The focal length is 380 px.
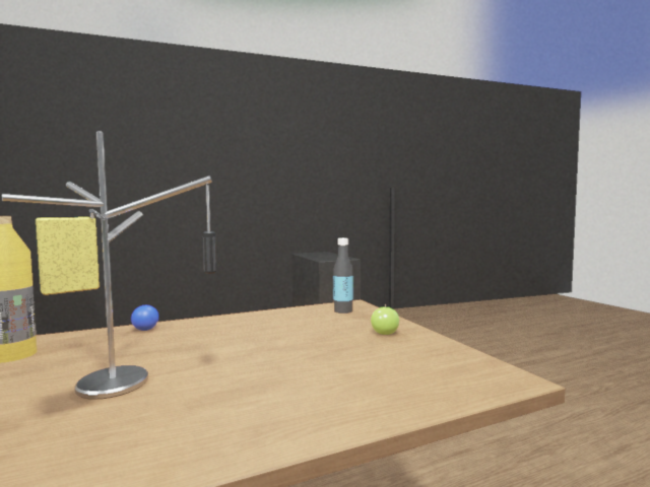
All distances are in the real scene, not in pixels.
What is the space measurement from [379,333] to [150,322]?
1.971 feet

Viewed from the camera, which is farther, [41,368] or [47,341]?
[47,341]

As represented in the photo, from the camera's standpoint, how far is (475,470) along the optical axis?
1.565m

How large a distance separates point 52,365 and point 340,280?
2.435 feet

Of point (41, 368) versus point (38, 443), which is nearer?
point (38, 443)

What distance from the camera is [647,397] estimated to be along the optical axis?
216.4cm

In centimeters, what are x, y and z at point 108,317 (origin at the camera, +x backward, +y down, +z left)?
(-69.8, 13.3, 39.3)

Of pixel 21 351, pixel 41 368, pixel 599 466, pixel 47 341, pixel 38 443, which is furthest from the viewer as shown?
pixel 599 466

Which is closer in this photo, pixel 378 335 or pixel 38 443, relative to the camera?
pixel 38 443

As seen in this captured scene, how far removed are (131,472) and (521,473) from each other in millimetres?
1617

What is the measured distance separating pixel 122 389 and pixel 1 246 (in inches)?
17.22

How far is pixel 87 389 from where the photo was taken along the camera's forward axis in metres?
0.665

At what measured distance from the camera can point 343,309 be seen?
119.6 cm

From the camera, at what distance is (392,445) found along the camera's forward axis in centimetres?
54.6

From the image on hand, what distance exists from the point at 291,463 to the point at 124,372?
1.375 ft

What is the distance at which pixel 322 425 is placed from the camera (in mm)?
572

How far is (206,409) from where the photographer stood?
2.038 ft

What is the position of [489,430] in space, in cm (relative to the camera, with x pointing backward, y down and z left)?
(-184.5, 89.8, -78.6)

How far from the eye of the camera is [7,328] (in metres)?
0.820

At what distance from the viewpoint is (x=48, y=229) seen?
1.704 ft

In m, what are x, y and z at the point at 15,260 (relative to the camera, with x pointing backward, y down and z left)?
(-0.824, 0.036, 0.662)

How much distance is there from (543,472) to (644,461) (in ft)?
1.519

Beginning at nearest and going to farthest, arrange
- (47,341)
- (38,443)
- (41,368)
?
1. (38,443)
2. (41,368)
3. (47,341)
